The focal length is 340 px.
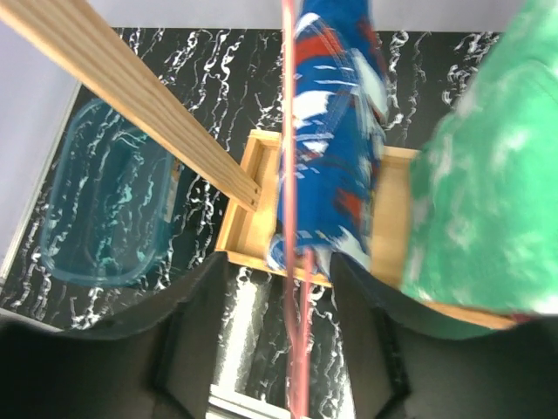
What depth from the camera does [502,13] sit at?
22.35 inches

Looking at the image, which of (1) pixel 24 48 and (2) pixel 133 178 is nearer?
(2) pixel 133 178

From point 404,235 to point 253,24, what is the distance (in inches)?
21.41

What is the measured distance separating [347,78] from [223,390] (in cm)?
52.6

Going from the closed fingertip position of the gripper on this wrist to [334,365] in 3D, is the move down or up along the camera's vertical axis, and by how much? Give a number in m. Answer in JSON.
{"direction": "down", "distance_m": 0.219}

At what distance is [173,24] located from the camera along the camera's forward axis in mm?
788

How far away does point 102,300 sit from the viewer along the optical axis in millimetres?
663

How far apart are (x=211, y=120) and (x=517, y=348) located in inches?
28.40

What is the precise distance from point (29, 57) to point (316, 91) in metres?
0.869

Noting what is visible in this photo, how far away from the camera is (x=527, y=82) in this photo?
0.214m

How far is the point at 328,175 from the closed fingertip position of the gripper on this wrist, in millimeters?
90

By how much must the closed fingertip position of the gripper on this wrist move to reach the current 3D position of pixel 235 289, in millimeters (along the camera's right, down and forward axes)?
(-80, 115, 453)

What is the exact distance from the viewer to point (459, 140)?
28.7 centimetres

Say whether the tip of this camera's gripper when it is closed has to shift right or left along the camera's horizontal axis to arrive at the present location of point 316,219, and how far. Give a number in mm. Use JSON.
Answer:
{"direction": "right", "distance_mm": 23}

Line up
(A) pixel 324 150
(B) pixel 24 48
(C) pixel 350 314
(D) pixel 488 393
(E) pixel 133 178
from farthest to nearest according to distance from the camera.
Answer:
1. (B) pixel 24 48
2. (E) pixel 133 178
3. (A) pixel 324 150
4. (C) pixel 350 314
5. (D) pixel 488 393

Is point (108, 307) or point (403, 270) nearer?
point (403, 270)

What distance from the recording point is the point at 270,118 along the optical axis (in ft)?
2.204

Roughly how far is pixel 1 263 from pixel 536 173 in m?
0.968

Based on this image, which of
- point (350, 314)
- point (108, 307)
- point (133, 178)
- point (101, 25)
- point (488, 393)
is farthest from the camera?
point (133, 178)

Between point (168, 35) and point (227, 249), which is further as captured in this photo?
point (168, 35)

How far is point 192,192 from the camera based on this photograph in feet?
2.207

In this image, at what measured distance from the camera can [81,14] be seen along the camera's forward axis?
0.786ft

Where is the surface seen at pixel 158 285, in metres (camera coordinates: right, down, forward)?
(-0.234, 0.137, 0.641)

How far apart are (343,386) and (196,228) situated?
0.373 m

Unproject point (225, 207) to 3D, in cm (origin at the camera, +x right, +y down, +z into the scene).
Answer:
(-10.8, -1.1, 64.6)

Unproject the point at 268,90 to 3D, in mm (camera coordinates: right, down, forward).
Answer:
(-27, -248, 689)

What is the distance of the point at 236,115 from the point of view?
692 millimetres
